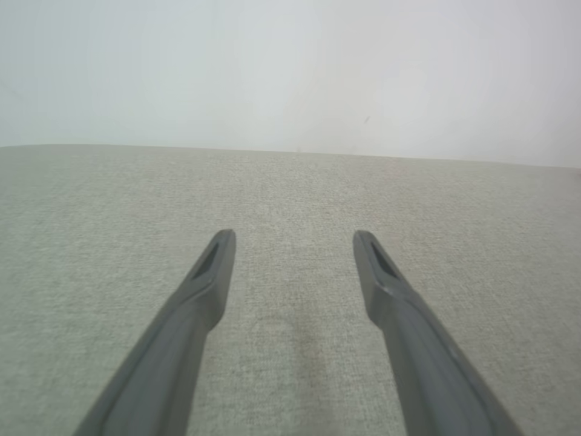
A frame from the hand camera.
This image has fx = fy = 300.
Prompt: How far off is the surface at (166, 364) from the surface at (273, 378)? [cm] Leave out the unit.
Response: 9.0

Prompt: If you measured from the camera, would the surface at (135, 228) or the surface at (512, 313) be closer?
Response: surface at (512, 313)

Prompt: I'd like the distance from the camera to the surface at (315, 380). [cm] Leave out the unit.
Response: 13.7

